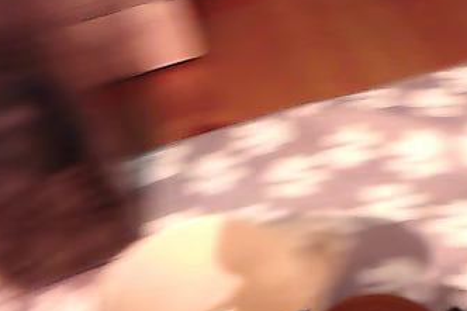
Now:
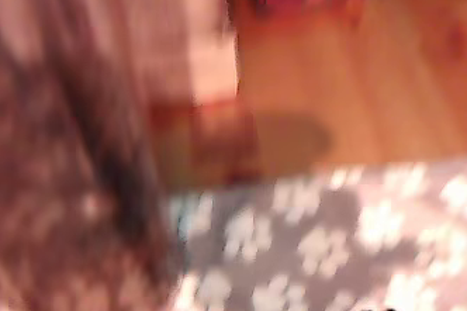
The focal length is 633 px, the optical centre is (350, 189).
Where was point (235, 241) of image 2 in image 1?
[205, 182]
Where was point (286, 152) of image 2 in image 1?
[251, 99]
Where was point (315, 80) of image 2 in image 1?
[275, 34]
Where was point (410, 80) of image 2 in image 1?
[370, 17]
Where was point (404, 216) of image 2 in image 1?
[377, 131]
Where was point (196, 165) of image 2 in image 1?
[162, 125]
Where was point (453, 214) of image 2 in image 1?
[428, 120]
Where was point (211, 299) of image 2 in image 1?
hidden
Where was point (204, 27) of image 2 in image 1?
out of view
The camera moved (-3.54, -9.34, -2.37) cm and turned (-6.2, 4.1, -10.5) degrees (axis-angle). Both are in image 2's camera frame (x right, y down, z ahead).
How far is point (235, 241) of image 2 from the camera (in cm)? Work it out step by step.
Match in image 1: (205, 182)
Lens distortion: small
Corrected for the turn = (205, 182) rotated by (6.2, -4.1, 10.5) degrees = (165, 81)
Parallax in y = 81 − 241 = -160 px
Pixels from centre = 81 − 189 = -108 px
Depth = (focal length × move down − pixels from centre × move ahead) / parallax = (633 × (-9.34) − (-108) × (-2.37)) / (-160) = (-5912.22 − 255.96) / (-160) = -6168.18 / (-160) = 38.6 cm
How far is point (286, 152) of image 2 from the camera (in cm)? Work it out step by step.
Match in image 1: (251, 99)
Lens distortion: small
Corrected for the turn = (251, 99) rotated by (6.2, -4.1, 10.5) degrees = (227, 5)
Parallax in y = 5 − 152 = -147 px
Pixels from centre = 5 − 189 = -184 px
Depth = (focal length × move down − pixels from centre × move ahead) / parallax = (633 × (-9.34) − (-184) × (-2.37)) / (-147) = (-5912.22 − 436.08) / (-147) = -6348.3 / (-147) = 43.2 cm
